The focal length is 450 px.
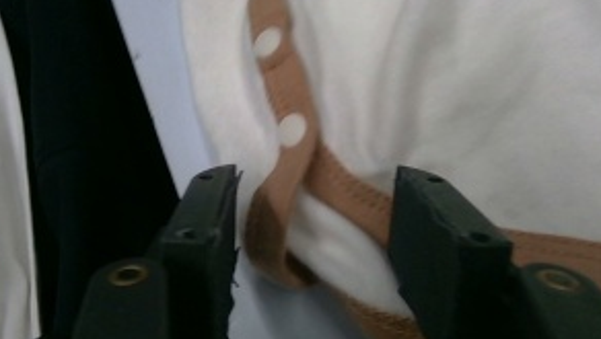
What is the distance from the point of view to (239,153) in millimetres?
129

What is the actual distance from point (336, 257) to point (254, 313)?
22mm

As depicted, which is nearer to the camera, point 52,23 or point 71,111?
point 71,111

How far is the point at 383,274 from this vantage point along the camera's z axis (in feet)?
0.31

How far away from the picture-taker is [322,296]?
0.10 metres

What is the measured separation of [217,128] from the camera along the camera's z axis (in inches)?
5.22

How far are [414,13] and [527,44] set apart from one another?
0.105 ft

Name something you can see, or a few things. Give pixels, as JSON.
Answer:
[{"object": "brown snap band", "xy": [283, 157]}]

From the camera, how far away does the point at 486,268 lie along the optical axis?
0.07 m

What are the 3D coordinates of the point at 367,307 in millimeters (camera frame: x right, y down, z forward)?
(13, 28, 92)

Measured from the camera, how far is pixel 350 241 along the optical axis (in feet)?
0.32

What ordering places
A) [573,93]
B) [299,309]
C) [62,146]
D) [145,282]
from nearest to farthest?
[145,282]
[299,309]
[573,93]
[62,146]

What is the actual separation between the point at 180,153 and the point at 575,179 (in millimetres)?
105

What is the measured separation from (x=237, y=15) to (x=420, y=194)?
0.09 m

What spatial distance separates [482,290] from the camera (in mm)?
70

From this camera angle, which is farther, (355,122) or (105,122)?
(105,122)

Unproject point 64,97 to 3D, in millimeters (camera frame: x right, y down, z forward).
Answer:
(-109, -33, 200)

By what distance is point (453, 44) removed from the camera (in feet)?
0.43
